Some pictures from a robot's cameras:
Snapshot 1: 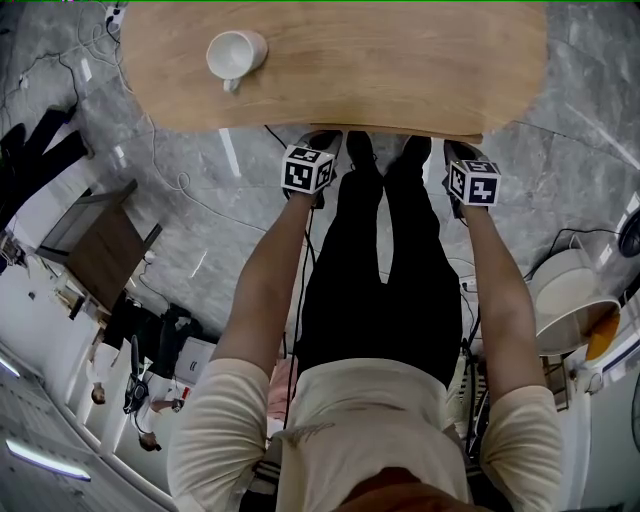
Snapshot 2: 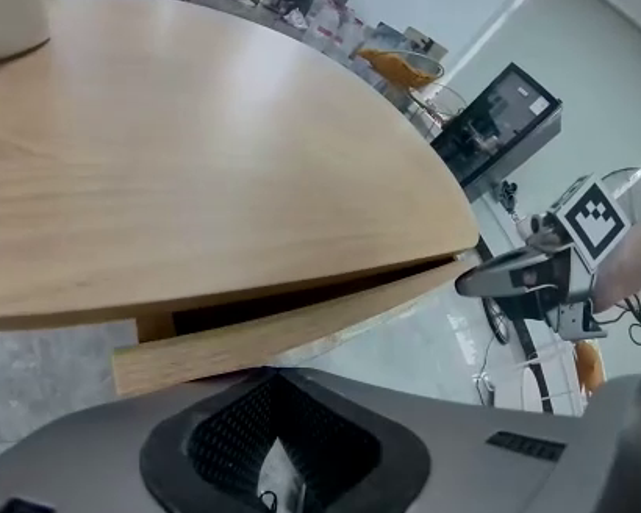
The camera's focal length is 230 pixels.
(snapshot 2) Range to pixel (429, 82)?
1.54 meters, roughly.
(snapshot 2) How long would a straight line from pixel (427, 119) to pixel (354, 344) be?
It comes to 2.44 meters.
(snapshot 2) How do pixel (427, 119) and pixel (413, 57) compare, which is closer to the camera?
Pixel (413, 57) sits closer.
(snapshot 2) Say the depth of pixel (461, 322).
Around 1.24 meters.
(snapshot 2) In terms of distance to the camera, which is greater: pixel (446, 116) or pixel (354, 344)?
Pixel (446, 116) sits farther back.
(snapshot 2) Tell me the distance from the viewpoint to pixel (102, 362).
The depth is 0.32 meters.
